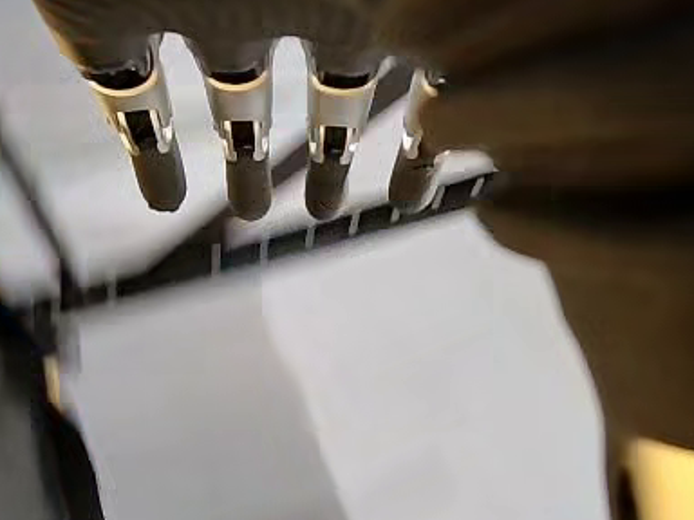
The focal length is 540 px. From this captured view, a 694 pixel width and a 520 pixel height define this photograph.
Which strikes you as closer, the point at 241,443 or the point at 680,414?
the point at 680,414

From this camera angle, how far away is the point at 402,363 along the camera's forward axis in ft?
2.846

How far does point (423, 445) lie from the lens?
2.677ft

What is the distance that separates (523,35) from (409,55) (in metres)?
0.018

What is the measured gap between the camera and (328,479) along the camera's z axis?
0.746 metres

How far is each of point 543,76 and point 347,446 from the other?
77.4 cm

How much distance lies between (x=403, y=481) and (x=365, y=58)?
0.766 m

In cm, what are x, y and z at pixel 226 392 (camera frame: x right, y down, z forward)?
(-17.1, 19.1, 75.6)

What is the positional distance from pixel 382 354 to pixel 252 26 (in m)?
0.800

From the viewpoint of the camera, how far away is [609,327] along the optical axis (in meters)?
0.066

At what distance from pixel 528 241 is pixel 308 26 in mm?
48

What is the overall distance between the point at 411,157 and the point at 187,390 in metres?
0.669

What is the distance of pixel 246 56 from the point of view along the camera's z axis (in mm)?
107

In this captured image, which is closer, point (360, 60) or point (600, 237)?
point (600, 237)

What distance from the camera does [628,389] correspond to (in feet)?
0.222

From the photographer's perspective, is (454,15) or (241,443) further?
(241,443)

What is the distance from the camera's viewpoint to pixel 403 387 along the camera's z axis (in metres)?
0.850

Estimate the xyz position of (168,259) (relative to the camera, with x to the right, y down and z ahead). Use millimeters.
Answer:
(-168, -1, 500)

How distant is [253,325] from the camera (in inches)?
32.06

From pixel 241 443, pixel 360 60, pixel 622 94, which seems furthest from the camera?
pixel 241 443

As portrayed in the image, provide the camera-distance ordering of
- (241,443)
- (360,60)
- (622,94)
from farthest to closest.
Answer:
(241,443) → (360,60) → (622,94)

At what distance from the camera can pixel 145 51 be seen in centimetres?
10.3

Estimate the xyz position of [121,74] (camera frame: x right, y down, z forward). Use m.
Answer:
(-0.045, -0.037, 0.108)
